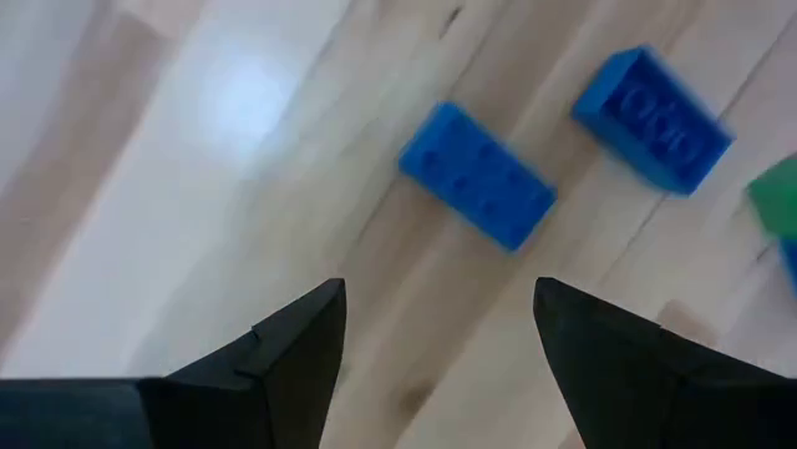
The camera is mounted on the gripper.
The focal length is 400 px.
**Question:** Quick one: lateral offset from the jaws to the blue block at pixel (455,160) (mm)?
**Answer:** 11 millimetres to the right

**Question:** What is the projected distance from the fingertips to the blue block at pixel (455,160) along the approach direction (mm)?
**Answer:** 65 millimetres

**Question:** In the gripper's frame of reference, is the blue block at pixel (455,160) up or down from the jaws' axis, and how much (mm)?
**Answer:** 26 millimetres up

